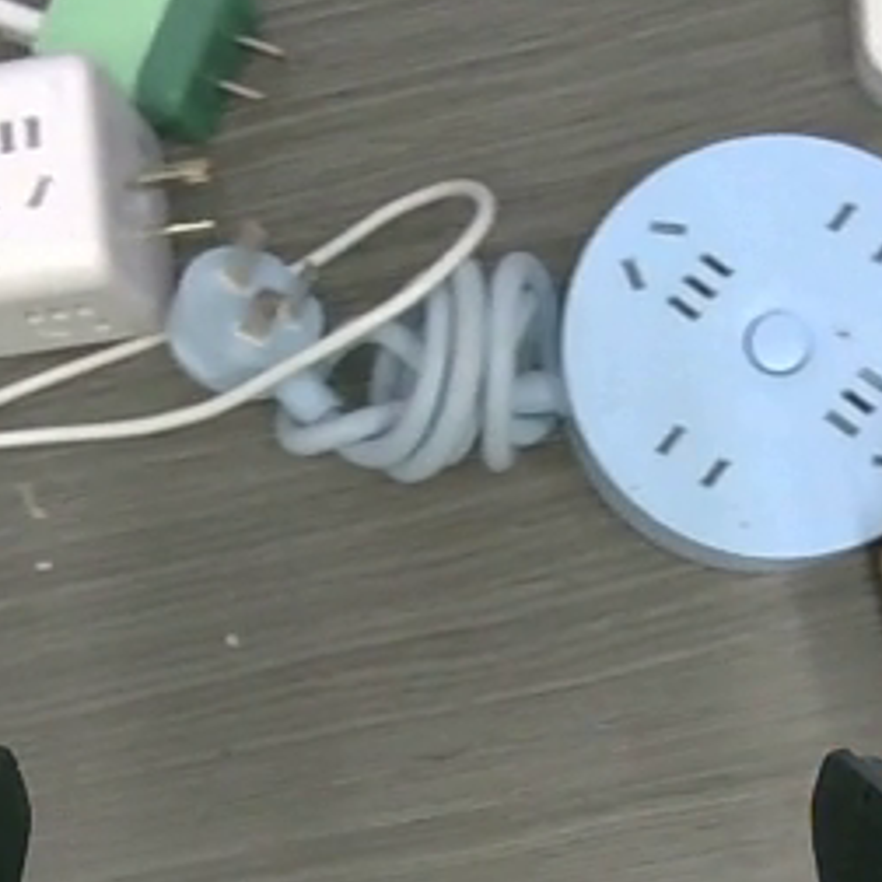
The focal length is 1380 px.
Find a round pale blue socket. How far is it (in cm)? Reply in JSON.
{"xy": [782, 355], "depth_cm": 31.5}
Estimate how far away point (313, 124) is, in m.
0.36
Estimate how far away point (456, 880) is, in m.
0.35
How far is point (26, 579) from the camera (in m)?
0.36
